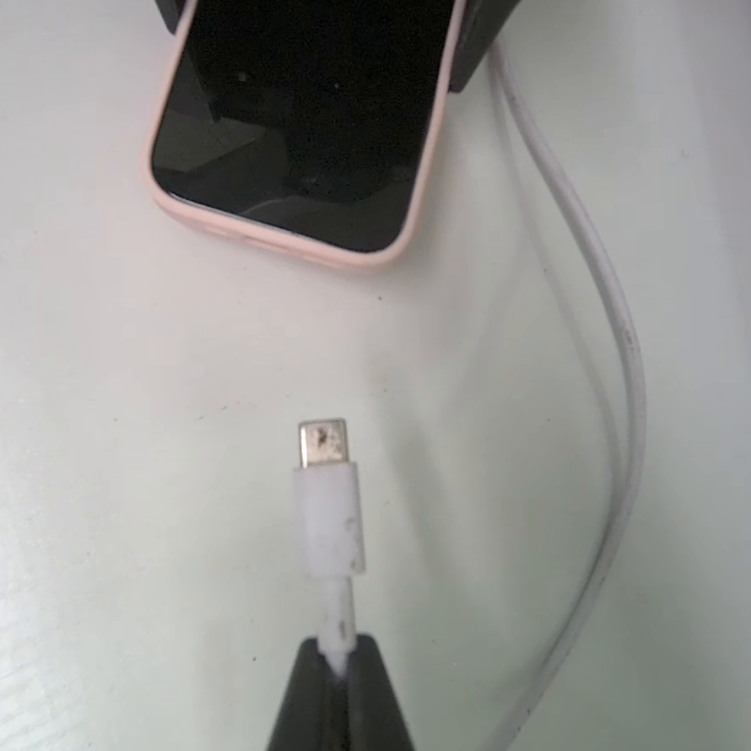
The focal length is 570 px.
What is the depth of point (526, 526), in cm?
18.7
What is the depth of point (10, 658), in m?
0.145
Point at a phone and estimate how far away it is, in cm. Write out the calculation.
Position in the image: (302, 106)
Opposite edges: (186, 3), (450, 66)
Size in the image = √((450 - 186)² + (66 - 3)²) = 271 px
Actual size ≈ 7.4 cm
Distance = focal length · actual size / size in the image = 570 · 7.4 / 271 = 15.6 cm
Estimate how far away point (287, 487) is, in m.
0.167
